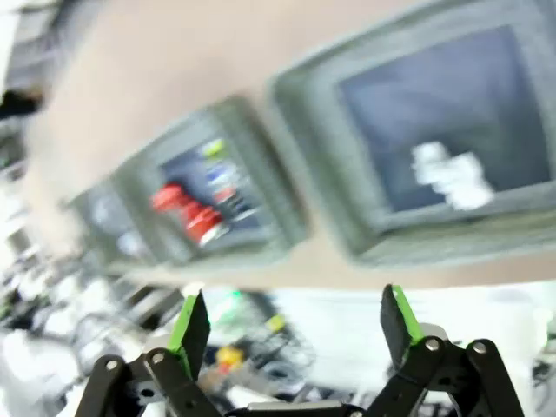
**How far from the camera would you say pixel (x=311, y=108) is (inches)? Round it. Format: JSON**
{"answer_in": 13}

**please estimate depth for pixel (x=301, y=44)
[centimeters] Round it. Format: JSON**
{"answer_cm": 32}

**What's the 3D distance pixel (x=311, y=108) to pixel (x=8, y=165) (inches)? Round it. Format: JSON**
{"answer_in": 167}

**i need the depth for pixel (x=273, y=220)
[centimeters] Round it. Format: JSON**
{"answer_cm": 38}

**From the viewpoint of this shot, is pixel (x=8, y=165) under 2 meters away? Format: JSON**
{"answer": false}

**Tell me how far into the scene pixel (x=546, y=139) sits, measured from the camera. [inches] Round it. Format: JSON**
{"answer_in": 9}

